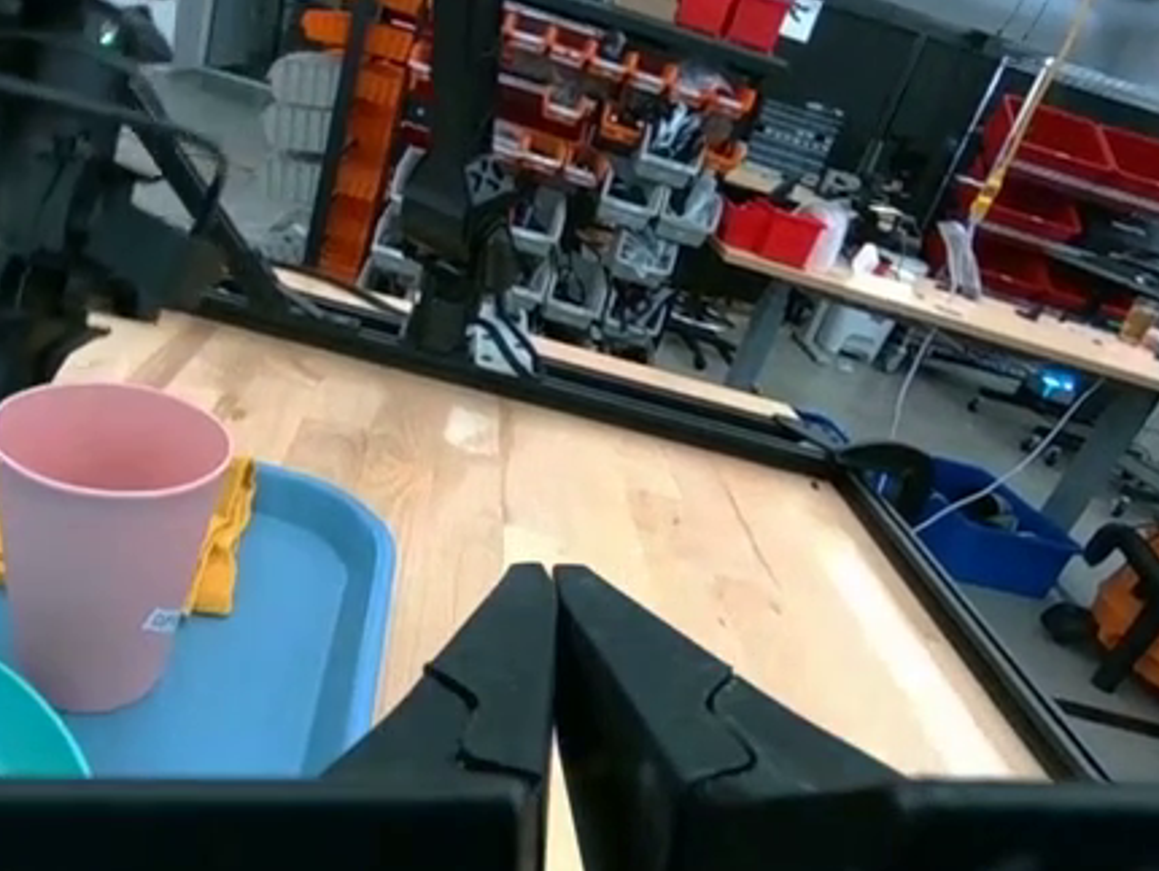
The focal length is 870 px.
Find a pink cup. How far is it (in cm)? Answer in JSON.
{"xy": [111, 454], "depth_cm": 34.1}
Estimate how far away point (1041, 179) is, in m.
3.529
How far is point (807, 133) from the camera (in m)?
3.484
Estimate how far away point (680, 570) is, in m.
0.553
